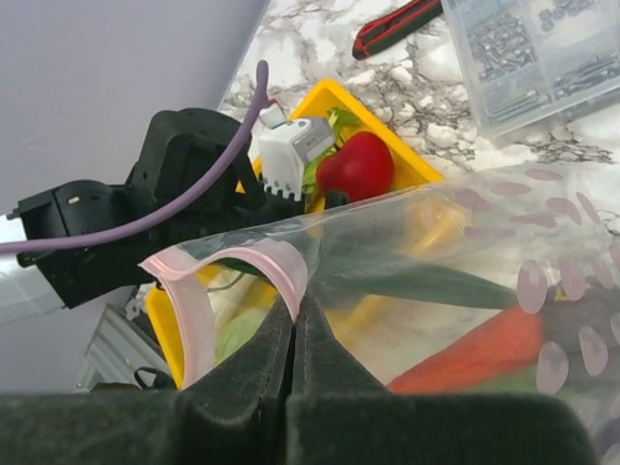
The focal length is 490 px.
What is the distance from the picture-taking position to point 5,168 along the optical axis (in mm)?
636

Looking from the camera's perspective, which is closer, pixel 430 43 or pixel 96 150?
pixel 430 43

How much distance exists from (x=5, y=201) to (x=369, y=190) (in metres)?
0.487

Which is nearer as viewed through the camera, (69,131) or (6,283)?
(6,283)

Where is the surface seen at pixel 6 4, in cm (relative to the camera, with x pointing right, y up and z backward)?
(-35.8, 26.9, -58.4)

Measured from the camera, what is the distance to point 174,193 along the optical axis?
0.351m

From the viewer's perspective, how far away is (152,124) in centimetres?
35.0

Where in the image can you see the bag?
(516,266)

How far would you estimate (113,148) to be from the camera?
725mm

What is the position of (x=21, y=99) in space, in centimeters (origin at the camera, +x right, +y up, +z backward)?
(-36.5, 16.9, -62.4)

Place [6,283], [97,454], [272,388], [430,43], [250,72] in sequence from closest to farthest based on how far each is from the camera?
[97,454]
[272,388]
[6,283]
[430,43]
[250,72]

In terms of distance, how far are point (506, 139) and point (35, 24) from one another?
57.2 cm

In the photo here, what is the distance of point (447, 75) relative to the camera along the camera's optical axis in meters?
0.530

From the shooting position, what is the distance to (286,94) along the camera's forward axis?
26.80 inches

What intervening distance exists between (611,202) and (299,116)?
1.081ft

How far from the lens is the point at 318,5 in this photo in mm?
692

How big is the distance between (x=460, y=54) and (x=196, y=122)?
306 mm

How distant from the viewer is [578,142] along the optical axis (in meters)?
0.428
